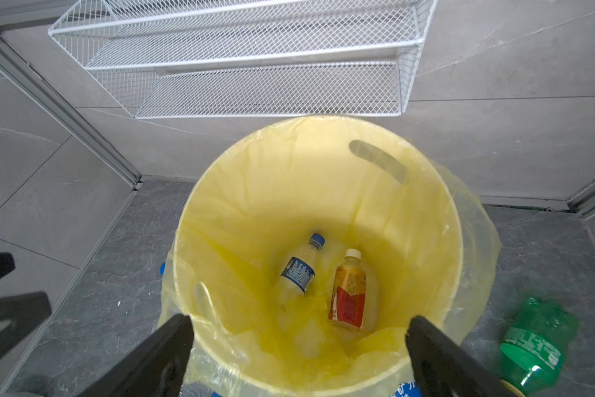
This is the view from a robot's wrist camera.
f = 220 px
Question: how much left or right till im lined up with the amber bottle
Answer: Probably 0.094 m right.

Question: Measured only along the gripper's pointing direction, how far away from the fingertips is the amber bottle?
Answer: Approximately 0.217 m.

